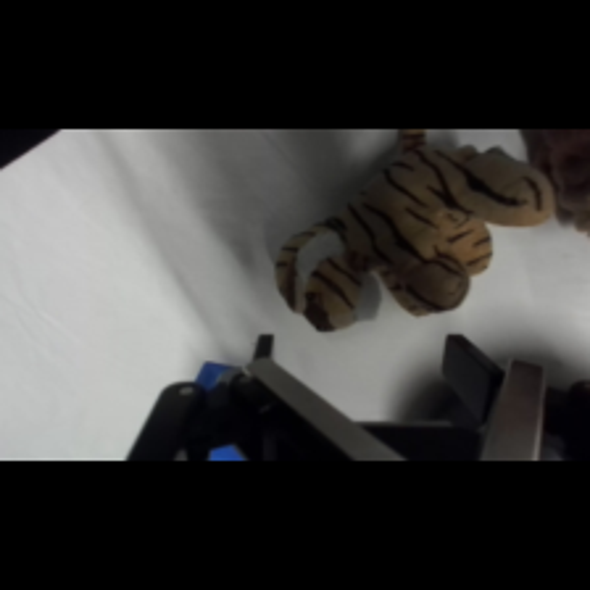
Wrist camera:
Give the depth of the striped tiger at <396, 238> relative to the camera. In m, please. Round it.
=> 0.16 m.
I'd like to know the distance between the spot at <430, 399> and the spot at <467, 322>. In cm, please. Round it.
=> ~7 cm
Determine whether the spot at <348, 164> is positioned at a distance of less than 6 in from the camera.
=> No.
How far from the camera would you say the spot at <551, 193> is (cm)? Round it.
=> Its depth is about 14 cm.
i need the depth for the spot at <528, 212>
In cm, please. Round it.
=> Depth: 14 cm.
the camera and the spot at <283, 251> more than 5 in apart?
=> Yes.
